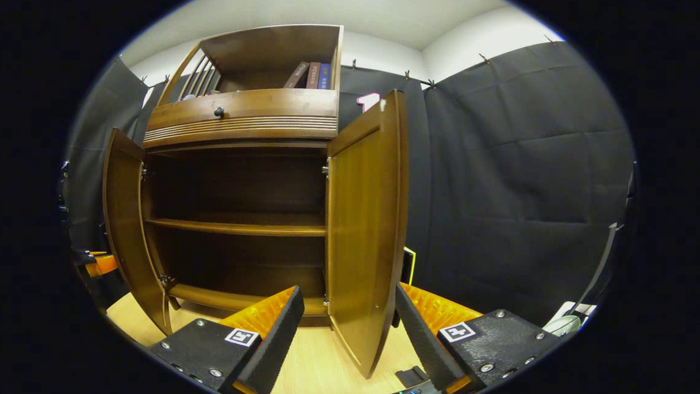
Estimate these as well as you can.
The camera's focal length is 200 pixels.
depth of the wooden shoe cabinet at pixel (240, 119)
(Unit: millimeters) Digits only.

377

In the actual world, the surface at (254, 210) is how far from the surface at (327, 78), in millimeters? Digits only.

682

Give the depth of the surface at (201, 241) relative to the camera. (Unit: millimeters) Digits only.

705

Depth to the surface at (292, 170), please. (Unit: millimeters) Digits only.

783

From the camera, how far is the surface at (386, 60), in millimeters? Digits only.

1487

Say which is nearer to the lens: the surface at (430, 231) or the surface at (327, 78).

surface at (327, 78)

